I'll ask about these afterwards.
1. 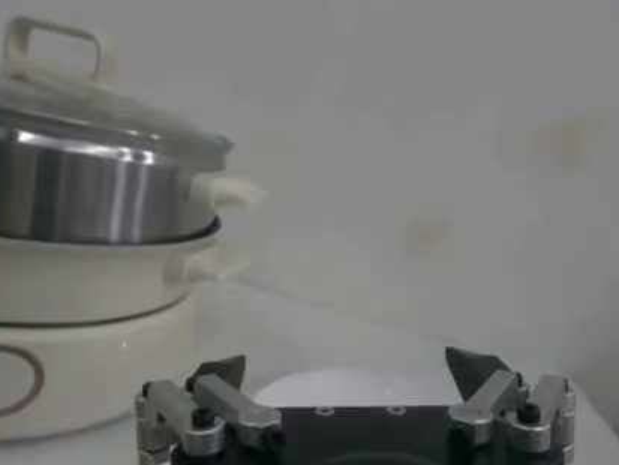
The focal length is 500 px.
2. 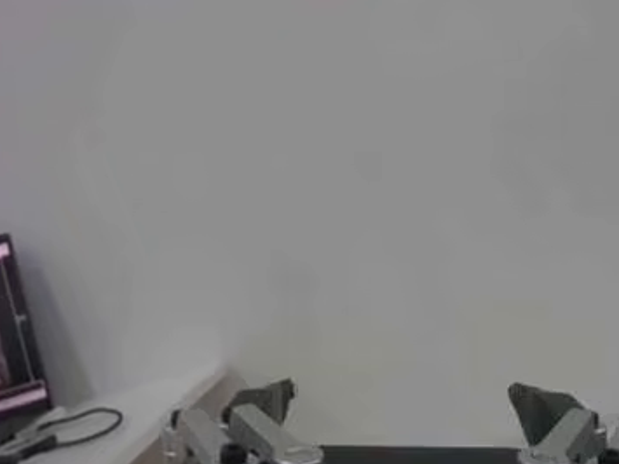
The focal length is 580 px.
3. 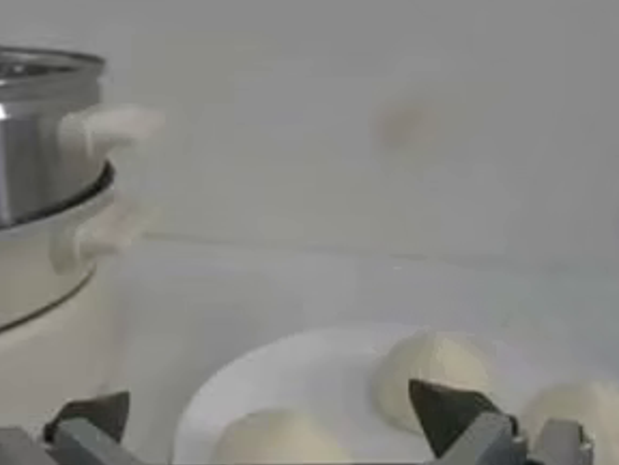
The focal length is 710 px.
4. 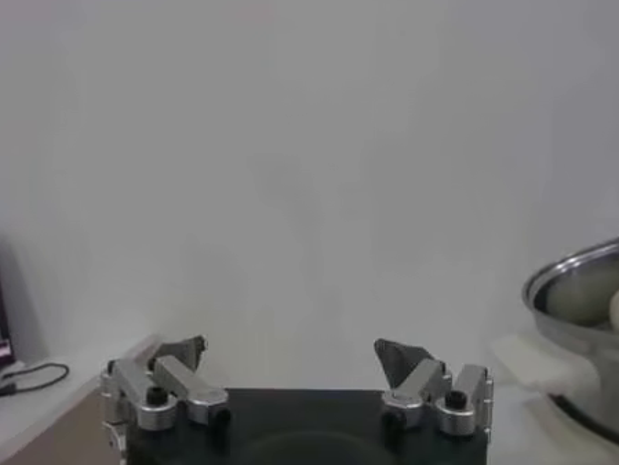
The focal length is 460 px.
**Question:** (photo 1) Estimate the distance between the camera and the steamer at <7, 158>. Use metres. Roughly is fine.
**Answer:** 0.28 m

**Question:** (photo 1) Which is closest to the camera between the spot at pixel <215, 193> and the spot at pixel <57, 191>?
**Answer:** the spot at pixel <57, 191>

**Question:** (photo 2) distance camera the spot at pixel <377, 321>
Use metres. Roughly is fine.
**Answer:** 0.71 m

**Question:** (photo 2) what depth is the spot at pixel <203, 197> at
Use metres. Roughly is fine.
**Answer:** 0.76 m

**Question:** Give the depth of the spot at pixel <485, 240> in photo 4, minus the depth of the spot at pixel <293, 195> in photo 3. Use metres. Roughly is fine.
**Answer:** -0.10 m

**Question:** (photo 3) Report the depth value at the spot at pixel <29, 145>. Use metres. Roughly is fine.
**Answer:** 0.35 m

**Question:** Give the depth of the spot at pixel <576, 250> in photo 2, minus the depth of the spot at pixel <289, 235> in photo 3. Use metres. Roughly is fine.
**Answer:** -0.15 m

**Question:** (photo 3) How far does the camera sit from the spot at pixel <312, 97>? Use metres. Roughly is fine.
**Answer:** 0.73 m

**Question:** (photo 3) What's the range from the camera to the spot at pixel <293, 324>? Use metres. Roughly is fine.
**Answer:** 0.60 m

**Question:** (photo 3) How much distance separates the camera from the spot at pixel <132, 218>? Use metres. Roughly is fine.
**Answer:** 0.43 m

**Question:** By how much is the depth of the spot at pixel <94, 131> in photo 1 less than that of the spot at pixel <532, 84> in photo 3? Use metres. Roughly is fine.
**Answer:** 0.41 m

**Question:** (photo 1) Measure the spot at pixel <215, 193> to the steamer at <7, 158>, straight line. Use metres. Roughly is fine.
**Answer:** 0.13 m

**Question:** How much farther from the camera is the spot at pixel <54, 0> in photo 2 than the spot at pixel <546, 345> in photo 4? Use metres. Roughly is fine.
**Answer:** 0.47 m

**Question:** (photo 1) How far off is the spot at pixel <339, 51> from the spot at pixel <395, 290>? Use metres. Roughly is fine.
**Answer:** 0.35 m

